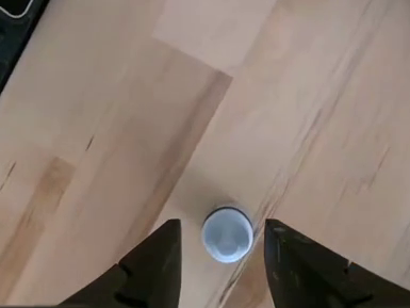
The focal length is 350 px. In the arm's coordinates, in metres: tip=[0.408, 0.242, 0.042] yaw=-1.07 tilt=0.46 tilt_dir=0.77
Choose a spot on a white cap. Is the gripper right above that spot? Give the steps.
White cap: pixel (227, 235)
Spot straight below the gripper: (225, 229)
Error right in the image ≈ 0.000 m
Error up in the image ≈ -0.002 m
Image right, in the arm's axes = (cos(yaw), sin(yaw)) = (cos(-1.07), sin(-1.07)) = (0.480, -0.877)
Image up, in the arm's axes = (-sin(yaw), cos(yaw)) = (0.877, 0.480)
Move = error right × image right + error up × image up = 0.000 × (0.480, -0.877) + (-0.002) × (0.877, 0.480) = (-0.002, -0.001) m
New position = tip + move = (0.408, 0.242) + (-0.002, -0.001) = (0.406, 0.241) m
Length of the move = √((-0.002)² + (-0.001)²) = 0.002 m
Lined up (within 0.02 m)? 0.002 < 0.02, so yes
